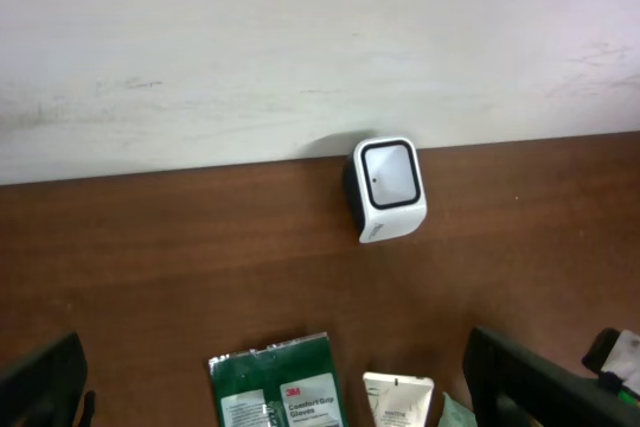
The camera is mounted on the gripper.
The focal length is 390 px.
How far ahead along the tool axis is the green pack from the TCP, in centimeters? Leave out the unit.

23.7

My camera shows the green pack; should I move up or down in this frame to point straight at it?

down

